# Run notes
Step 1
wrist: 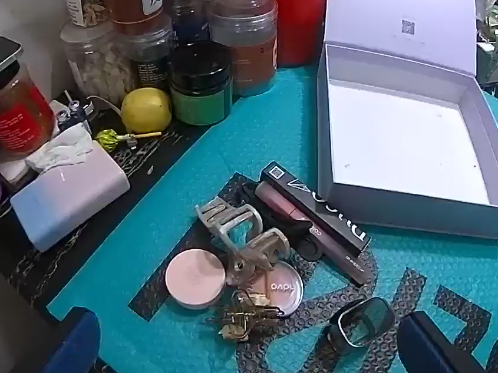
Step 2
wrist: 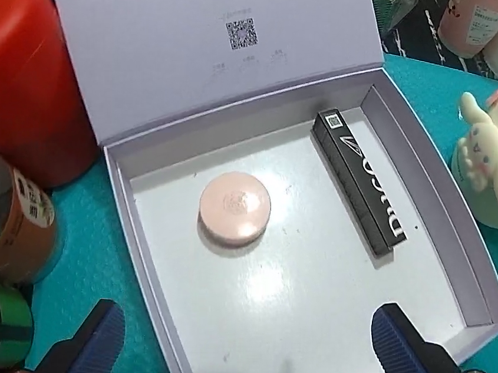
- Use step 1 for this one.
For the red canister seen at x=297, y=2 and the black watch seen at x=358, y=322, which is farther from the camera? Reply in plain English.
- The red canister is farther.
